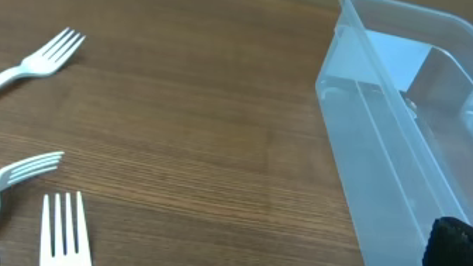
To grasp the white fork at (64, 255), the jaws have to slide left.
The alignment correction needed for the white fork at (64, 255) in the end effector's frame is 3 in to the left and 5 in down.
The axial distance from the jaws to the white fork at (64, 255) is 4 in.
